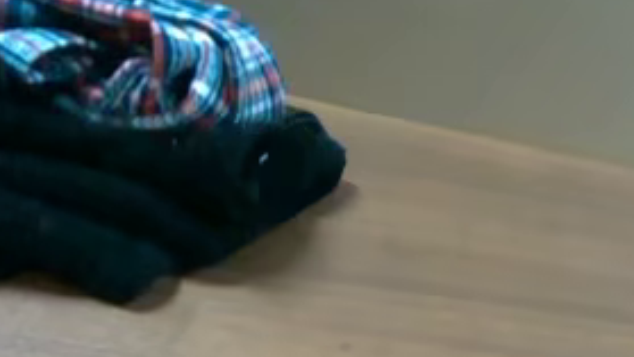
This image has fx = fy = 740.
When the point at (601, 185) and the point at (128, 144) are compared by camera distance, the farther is the point at (601, 185).
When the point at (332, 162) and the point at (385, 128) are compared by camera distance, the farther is the point at (385, 128).
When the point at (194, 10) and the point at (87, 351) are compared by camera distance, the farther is the point at (194, 10).
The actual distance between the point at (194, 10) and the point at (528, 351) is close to 10.3 in.
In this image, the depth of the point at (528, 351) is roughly 15.0 in.
